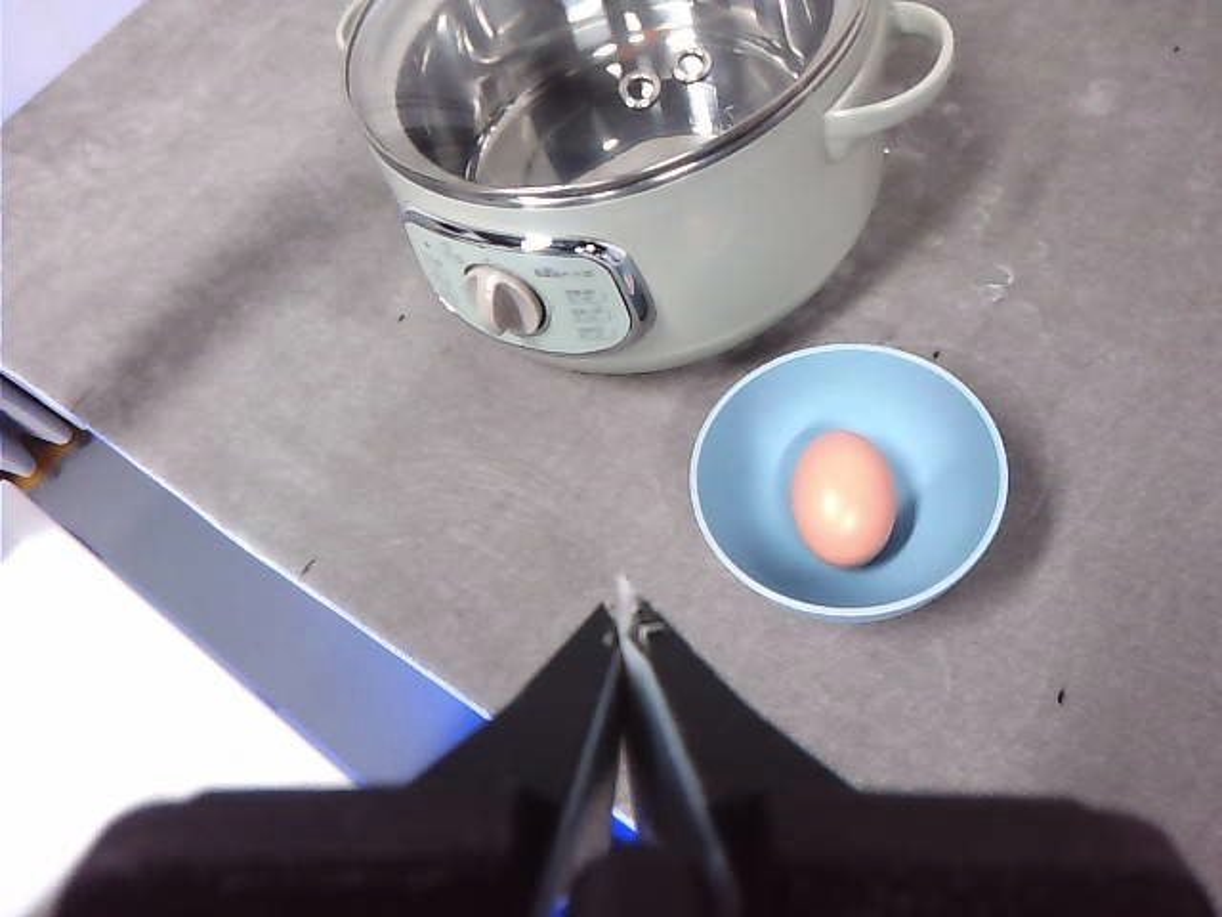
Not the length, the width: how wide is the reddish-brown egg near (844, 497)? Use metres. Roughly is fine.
About 0.04 m.
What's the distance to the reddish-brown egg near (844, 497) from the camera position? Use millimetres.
About 351 mm.
